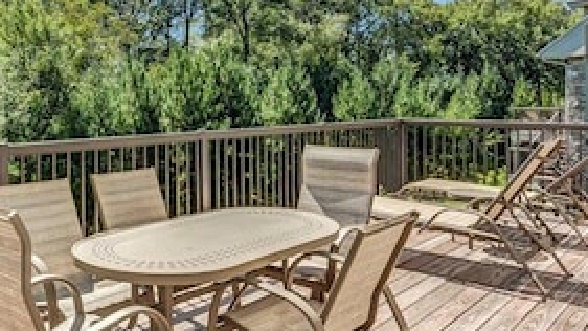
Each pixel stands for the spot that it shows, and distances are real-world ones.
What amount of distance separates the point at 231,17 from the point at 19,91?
11.1 m

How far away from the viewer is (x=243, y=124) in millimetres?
14601

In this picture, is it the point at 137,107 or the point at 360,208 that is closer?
the point at 360,208

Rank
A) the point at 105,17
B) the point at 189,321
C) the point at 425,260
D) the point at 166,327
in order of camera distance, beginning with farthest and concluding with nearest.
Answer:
the point at 105,17 > the point at 425,260 > the point at 189,321 > the point at 166,327

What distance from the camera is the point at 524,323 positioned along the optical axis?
13.9 feet

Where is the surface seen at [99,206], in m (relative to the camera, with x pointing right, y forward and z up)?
(-1.08, 3.66, -0.23)

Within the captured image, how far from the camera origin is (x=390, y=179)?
25.0 feet

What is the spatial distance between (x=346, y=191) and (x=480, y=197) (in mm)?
1687

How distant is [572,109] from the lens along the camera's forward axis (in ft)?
62.7

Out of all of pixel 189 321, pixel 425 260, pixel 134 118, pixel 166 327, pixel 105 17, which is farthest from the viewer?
pixel 105 17

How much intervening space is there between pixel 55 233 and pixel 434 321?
86.5 inches

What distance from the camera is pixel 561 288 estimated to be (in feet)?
16.4

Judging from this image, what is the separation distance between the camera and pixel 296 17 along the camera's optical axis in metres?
24.5

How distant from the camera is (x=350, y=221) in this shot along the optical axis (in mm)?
4399

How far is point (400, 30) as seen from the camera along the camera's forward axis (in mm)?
27877

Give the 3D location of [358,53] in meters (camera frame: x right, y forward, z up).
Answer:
(2.42, 26.68, 4.39)

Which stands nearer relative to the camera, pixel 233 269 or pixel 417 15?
pixel 233 269

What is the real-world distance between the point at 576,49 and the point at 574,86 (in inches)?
47.4

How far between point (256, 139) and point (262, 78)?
12493mm

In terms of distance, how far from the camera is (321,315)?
8.29 feet

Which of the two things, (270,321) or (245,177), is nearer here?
(270,321)

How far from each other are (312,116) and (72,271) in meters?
12.4

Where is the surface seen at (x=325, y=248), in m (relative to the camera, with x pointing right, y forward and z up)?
(0.14, 3.51, -0.40)
